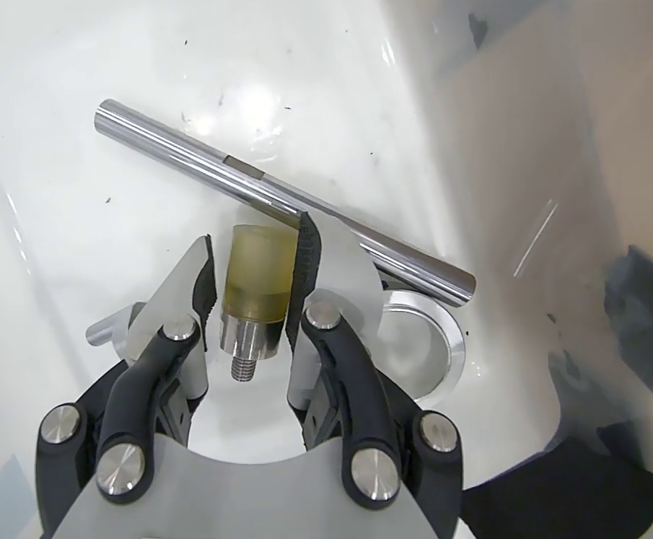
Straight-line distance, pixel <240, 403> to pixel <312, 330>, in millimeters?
91 mm
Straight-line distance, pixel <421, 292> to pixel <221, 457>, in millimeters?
118 mm
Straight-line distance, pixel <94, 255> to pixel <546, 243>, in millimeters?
187 mm
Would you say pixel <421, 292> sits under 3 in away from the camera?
No
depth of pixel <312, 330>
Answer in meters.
0.089 m
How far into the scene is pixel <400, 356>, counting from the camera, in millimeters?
155 mm
